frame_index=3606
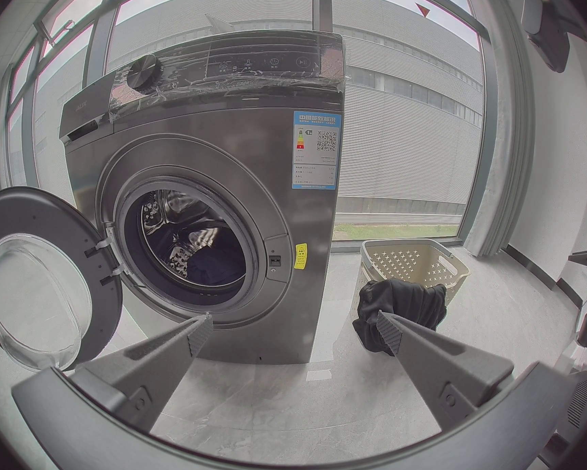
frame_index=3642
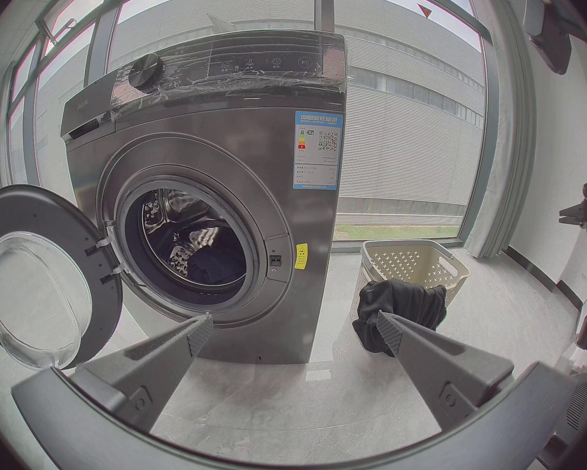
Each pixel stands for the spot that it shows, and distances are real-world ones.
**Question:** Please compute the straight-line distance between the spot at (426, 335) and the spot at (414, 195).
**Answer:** 55.3 inches

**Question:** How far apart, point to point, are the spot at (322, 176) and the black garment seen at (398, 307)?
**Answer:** 15.6 inches

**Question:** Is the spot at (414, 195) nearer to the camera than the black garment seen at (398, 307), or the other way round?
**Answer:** the black garment seen at (398, 307)

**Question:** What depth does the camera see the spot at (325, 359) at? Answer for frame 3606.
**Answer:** 22.6 inches

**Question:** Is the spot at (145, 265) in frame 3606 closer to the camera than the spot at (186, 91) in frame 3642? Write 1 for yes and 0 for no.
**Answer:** 0

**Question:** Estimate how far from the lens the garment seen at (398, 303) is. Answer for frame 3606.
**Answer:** 16.2 inches

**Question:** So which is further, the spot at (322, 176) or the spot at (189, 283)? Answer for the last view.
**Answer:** the spot at (189, 283)

